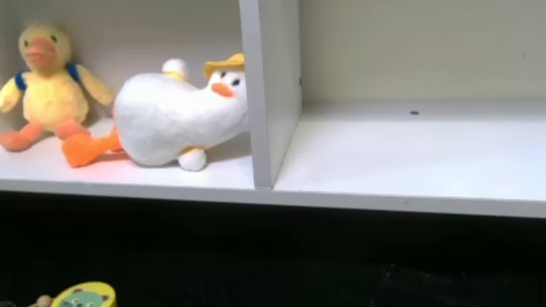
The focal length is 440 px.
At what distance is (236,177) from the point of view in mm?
341

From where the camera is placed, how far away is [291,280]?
0.360 metres

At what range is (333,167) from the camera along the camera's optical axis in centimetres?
34.7

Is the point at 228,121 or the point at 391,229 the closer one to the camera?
the point at 228,121

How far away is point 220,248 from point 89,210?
0.176 metres

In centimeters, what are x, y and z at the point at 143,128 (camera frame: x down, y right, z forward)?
(-2.0, -10.3, 34.6)

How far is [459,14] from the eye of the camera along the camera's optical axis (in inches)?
17.43

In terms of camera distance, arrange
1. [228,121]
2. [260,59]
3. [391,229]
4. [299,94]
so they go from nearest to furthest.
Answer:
[260,59]
[228,121]
[391,229]
[299,94]

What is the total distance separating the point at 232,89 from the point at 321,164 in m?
0.091

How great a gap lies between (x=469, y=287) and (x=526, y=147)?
0.388 ft

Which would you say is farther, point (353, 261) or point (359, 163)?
point (353, 261)

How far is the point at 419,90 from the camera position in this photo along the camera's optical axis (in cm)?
47.9

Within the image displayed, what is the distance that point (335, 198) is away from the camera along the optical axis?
1.023ft

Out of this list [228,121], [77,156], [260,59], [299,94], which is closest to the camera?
[260,59]

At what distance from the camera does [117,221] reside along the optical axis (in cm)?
45.3

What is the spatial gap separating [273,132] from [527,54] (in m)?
0.286

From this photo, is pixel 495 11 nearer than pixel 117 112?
No

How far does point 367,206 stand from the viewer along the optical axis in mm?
310

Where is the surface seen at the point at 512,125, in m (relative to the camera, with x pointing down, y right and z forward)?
(-0.023, 0.207, 0.403)

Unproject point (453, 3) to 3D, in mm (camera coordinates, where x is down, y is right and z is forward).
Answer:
(-141, 169, 440)

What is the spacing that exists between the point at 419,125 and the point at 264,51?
0.191 metres

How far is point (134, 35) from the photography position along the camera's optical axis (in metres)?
0.468

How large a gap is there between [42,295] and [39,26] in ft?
0.869
